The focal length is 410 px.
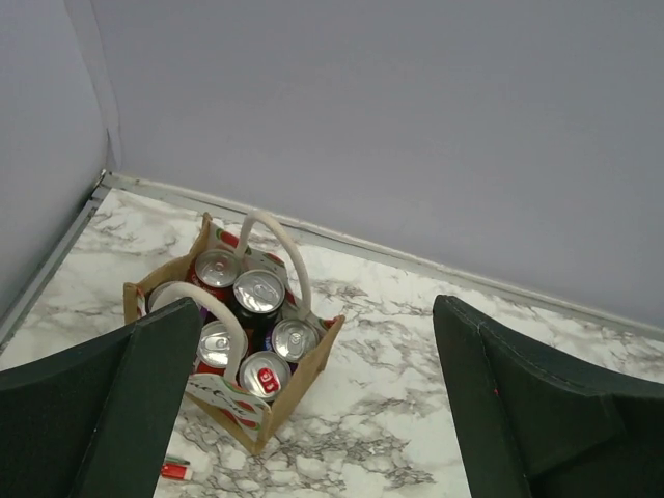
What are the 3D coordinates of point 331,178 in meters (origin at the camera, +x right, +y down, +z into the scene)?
(-0.007, -0.117, 0.631)

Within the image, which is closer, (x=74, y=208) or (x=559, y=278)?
(x=74, y=208)

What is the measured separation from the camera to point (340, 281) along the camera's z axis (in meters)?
0.66

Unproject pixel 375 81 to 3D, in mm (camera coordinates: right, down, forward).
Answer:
(48, -213, 499)

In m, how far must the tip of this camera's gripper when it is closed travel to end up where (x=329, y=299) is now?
0.49

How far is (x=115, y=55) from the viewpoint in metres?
0.52

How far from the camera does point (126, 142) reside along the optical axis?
2.055ft

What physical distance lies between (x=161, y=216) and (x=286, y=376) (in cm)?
36.7

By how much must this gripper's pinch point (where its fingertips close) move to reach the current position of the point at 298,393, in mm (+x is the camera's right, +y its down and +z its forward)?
(-36, 143, 321)

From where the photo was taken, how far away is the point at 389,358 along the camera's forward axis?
0.61m

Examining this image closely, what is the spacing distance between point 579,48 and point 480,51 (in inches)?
4.07

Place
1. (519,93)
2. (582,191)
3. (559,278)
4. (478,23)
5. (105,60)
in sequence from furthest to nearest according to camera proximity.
1. (559,278)
2. (582,191)
3. (105,60)
4. (519,93)
5. (478,23)

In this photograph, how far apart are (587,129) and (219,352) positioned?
1.707 ft

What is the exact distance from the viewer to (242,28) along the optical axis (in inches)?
18.49

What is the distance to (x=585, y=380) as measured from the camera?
0.07 metres

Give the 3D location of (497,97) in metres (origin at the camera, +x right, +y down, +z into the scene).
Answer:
(0.198, -0.193, 0.495)

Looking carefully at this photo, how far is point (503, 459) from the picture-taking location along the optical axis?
0.295 feet

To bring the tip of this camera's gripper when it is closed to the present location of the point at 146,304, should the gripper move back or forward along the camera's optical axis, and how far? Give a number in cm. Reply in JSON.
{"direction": "forward", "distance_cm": 27.4}

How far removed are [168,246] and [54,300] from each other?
0.16m

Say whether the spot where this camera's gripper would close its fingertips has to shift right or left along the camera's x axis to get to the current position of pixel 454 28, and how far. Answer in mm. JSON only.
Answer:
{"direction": "right", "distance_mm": 137}

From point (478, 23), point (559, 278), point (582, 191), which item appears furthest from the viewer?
point (559, 278)

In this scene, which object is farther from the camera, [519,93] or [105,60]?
[105,60]

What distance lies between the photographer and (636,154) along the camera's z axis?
530 millimetres

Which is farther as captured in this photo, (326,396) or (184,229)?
(184,229)

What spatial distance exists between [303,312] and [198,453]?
0.21 meters

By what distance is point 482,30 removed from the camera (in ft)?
1.44

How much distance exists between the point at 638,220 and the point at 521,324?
0.804 ft
